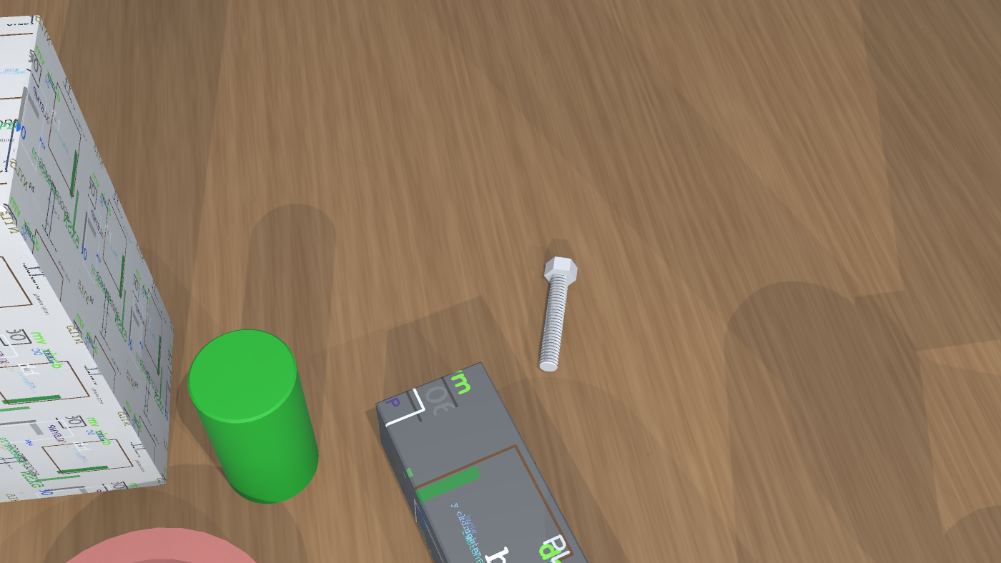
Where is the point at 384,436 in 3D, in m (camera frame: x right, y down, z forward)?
(-0.045, 0.060, 0.398)

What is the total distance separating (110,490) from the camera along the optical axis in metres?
0.399

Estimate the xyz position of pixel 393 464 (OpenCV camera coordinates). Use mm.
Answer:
(-42, 72, 401)

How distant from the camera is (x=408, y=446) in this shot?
377 mm

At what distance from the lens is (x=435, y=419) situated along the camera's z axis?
1.259 ft

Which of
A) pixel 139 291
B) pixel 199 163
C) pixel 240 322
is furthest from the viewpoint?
pixel 199 163

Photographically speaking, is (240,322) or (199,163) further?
(199,163)

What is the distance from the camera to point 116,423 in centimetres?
35.6

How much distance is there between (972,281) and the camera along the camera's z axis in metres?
0.473

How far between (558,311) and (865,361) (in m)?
0.136

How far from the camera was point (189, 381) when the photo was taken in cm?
34.8

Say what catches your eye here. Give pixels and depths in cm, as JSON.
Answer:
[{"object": "cylinder", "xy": [255, 414], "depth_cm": 34.2}]

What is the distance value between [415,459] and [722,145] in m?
0.241

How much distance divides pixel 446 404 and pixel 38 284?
0.155 m

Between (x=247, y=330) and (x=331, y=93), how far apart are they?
19.9 centimetres

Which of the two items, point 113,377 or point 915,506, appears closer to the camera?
point 113,377

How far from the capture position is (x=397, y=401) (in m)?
0.387

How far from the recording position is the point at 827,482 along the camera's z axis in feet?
1.358
